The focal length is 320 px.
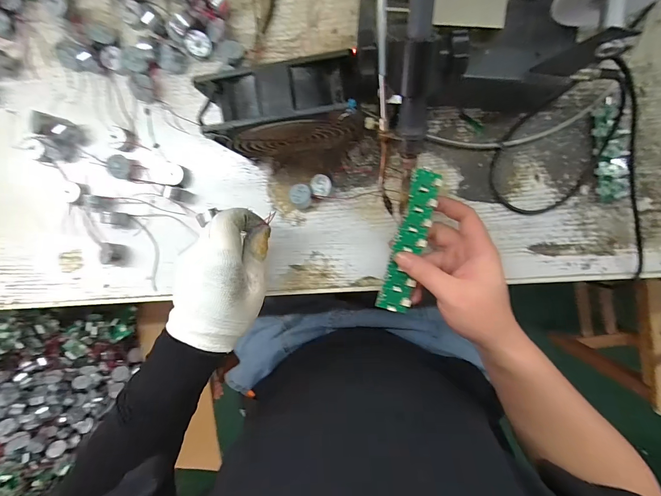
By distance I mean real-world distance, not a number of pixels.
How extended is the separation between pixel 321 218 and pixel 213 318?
0.15 meters

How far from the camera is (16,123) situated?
0.35 m

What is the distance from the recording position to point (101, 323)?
49.6 centimetres

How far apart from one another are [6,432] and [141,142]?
50.3 centimetres

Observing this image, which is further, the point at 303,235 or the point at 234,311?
the point at 303,235

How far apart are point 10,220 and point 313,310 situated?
393 mm

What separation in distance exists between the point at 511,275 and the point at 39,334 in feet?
2.13

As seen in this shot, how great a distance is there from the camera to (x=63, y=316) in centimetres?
49.6

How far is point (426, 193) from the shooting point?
0.31m

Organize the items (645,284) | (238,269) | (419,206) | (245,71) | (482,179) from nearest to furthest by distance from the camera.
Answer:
(245,71) < (238,269) < (419,206) < (482,179) < (645,284)

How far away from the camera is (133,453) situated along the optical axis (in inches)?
11.15

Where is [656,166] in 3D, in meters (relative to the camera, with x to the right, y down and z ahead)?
(0.333, -0.084, 0.328)

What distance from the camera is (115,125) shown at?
347 millimetres

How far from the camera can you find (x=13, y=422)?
49.2 cm

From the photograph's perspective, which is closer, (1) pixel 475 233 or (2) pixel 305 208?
(1) pixel 475 233

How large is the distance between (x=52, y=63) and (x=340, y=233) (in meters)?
0.36

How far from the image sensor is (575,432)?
0.30 meters

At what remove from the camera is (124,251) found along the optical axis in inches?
14.13

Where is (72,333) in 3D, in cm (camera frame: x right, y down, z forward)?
(-38.9, 12.8, 48.4)

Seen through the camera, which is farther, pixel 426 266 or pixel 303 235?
pixel 303 235

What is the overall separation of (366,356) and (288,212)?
237 millimetres

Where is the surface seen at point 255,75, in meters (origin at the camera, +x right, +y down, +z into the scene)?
(-0.054, -0.125, 0.232)

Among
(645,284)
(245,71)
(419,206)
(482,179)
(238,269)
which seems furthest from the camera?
(645,284)
